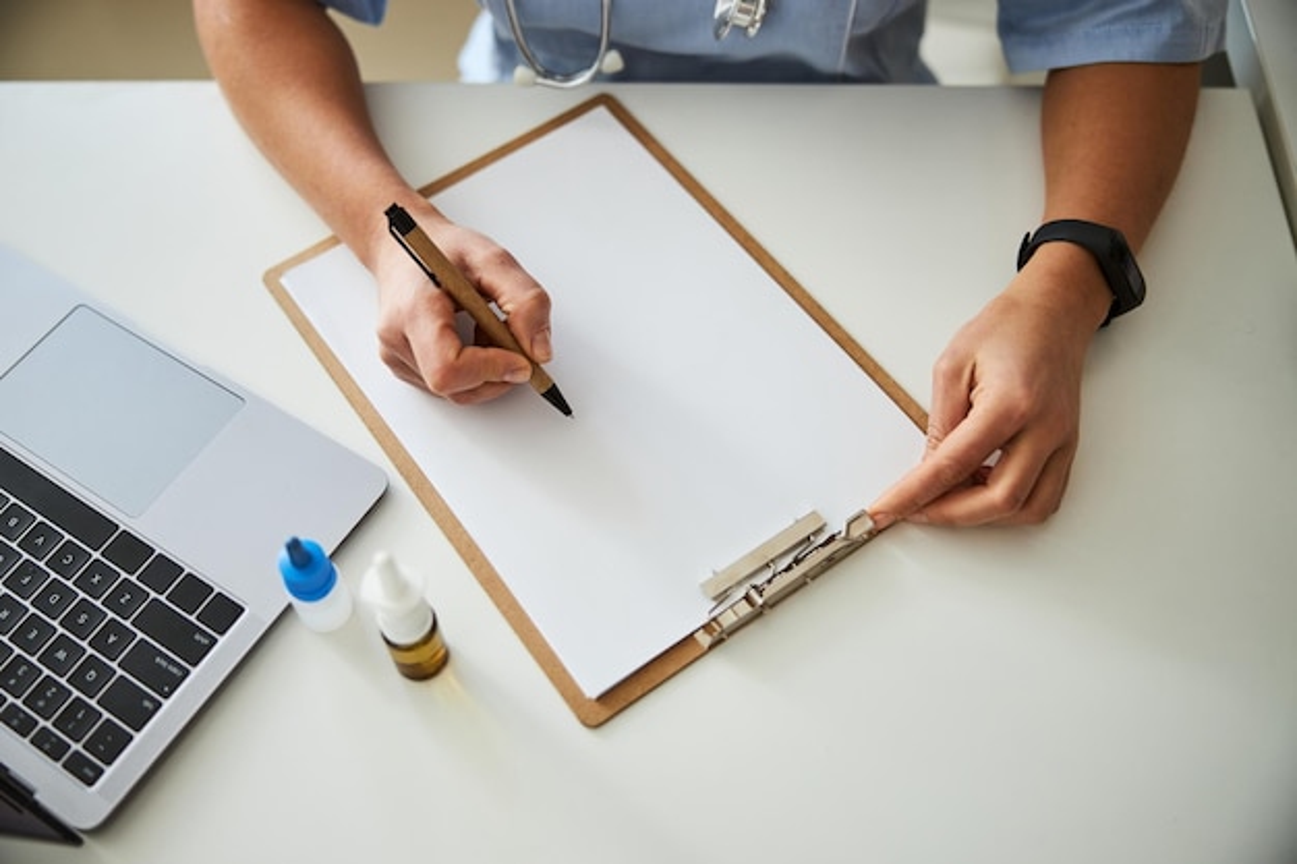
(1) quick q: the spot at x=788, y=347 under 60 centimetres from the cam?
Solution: No
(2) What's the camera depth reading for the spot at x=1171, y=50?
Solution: 100.5 centimetres
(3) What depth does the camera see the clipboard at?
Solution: 94.7 centimetres
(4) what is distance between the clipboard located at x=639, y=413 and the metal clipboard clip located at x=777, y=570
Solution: 12.4 centimetres
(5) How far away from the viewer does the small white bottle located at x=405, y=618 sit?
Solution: 83.6 centimetres
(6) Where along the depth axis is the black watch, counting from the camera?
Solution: 95.5 centimetres
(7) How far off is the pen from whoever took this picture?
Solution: 91.9 centimetres
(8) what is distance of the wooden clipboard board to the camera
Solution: 91.6 centimetres
